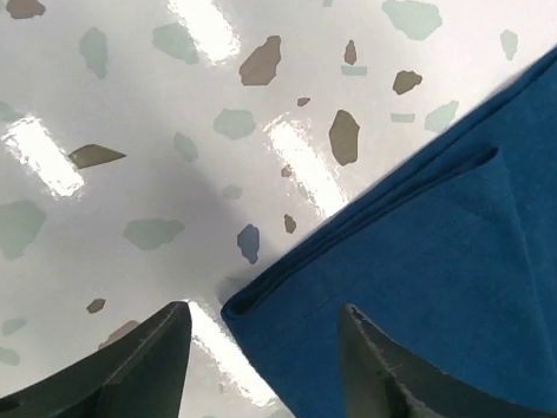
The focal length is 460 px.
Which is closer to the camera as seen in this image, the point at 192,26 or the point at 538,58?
the point at 192,26

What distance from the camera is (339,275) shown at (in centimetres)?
18.9

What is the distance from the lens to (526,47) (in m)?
0.191

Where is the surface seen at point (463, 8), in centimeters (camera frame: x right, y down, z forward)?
(7.2, -7.8, 18.2)

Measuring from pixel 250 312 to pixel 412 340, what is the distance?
77 millimetres

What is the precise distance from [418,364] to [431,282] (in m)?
0.111

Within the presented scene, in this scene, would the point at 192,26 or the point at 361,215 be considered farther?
the point at 361,215

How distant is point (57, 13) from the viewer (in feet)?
0.509

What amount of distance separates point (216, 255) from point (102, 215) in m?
0.045

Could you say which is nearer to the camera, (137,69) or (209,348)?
(137,69)

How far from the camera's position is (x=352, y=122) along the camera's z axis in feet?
0.597

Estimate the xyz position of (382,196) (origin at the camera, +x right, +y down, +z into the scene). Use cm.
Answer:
(4.3, -0.5, 18.9)

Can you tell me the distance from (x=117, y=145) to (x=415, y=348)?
152 mm

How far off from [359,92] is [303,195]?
1.77 inches

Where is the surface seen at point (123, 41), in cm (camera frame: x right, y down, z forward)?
(-5.3, -5.7, 16.1)

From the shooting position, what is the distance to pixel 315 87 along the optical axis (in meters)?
0.177

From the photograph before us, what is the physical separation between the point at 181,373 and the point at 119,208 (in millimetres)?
75

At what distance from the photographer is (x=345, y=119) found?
181 mm

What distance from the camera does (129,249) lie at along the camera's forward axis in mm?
174

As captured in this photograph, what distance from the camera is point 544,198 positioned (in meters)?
0.202

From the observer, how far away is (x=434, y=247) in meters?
0.193
